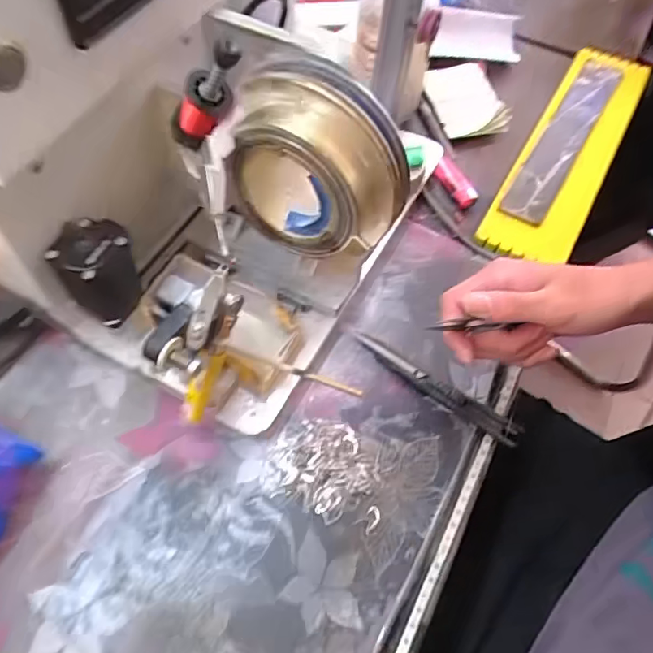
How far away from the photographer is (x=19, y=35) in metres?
0.222

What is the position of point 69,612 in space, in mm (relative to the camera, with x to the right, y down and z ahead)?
(-163, 182, 322)

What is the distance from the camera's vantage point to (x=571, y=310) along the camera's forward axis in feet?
1.080

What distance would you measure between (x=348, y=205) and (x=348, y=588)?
0.799ft

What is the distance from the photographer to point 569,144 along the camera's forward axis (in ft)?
1.834

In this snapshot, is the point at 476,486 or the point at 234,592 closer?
the point at 234,592

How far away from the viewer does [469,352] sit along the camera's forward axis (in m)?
0.344

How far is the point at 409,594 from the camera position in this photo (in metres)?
0.343

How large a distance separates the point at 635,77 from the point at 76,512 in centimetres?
72.3

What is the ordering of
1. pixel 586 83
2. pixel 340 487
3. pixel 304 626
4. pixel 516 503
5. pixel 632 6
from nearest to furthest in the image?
pixel 304 626, pixel 340 487, pixel 516 503, pixel 586 83, pixel 632 6

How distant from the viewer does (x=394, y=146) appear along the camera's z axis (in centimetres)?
28.5

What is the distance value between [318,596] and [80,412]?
0.220m

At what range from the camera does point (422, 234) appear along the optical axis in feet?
1.647

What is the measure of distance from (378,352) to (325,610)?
19.1 cm

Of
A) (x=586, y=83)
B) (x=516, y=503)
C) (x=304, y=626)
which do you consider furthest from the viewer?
(x=586, y=83)

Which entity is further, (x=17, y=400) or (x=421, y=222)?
(x=421, y=222)

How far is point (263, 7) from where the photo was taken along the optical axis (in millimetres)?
407

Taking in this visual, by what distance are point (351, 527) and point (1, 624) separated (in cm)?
23.2

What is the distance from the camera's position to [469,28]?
0.610 m

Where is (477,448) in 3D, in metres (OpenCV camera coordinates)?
(0.112, 0.092, 0.402)

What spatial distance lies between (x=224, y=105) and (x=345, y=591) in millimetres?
310

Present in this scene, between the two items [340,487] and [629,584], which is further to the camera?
[629,584]

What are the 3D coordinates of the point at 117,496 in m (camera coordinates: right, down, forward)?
(-0.147, 0.120, 0.361)
